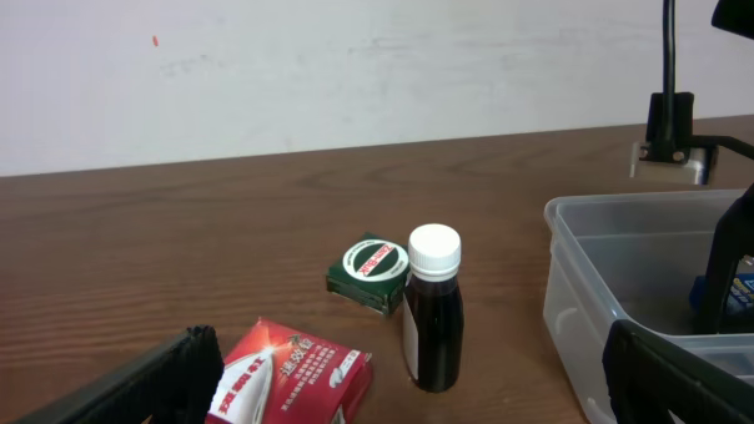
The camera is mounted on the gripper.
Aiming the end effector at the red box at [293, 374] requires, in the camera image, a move down.
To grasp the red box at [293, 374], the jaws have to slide left.
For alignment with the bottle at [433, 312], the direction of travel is right.
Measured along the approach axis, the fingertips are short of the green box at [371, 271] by 0.207 m.
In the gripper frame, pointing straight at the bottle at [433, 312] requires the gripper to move down.
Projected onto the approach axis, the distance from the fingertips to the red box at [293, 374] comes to 0.102 m.
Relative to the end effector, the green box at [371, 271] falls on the left.
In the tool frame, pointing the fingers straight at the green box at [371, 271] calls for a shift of 0.026 m left and 0.129 m down.
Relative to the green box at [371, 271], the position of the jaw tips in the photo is lower.
